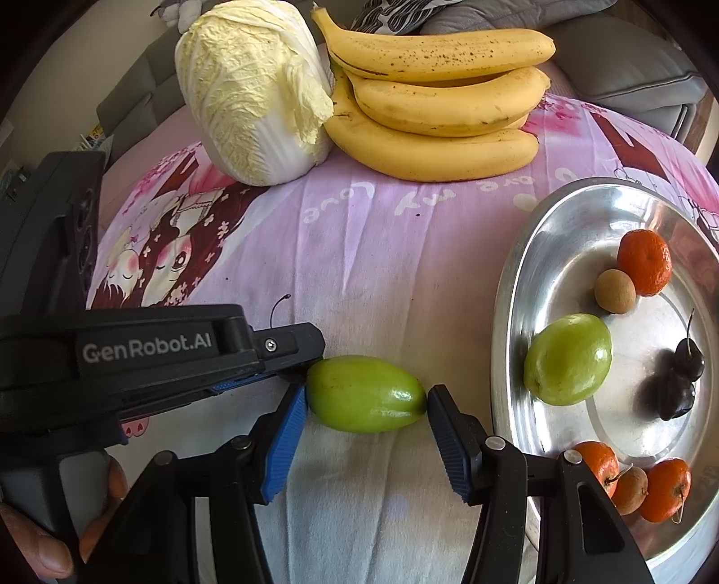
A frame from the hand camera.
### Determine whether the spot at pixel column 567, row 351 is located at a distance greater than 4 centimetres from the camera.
yes

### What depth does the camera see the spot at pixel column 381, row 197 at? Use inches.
7.2

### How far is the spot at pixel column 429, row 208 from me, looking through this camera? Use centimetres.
17.1

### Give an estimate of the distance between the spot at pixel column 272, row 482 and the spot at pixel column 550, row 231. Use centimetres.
16.4

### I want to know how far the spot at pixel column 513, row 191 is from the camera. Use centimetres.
15.8

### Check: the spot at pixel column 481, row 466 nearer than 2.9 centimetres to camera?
no

